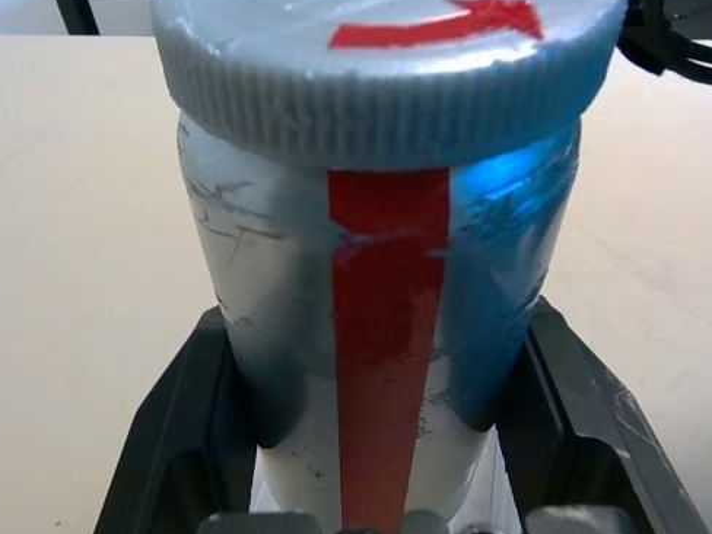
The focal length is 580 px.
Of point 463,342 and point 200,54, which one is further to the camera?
point 463,342

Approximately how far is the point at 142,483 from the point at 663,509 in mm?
63

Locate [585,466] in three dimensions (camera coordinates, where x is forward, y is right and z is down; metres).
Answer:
(0.080, 0.032, 0.028)

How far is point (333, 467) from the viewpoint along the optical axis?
0.313 feet

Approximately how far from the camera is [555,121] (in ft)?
0.196

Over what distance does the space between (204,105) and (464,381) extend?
5.3 cm

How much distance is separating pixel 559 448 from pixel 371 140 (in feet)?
0.171

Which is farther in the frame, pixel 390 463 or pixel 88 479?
pixel 88 479

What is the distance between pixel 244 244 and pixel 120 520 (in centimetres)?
3.7

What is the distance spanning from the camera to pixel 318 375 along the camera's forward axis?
0.080 meters

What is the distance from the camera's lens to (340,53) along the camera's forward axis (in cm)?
5.4

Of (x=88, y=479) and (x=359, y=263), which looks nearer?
(x=359, y=263)

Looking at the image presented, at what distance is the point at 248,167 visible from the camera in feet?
0.208

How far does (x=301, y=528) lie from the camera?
61 millimetres

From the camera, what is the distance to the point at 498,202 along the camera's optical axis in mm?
64

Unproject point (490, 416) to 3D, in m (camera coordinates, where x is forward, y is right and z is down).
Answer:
(0.101, 0.024, 0.026)

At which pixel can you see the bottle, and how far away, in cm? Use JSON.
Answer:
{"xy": [298, 327], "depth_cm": 7.5}

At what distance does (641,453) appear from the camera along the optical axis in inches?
2.94
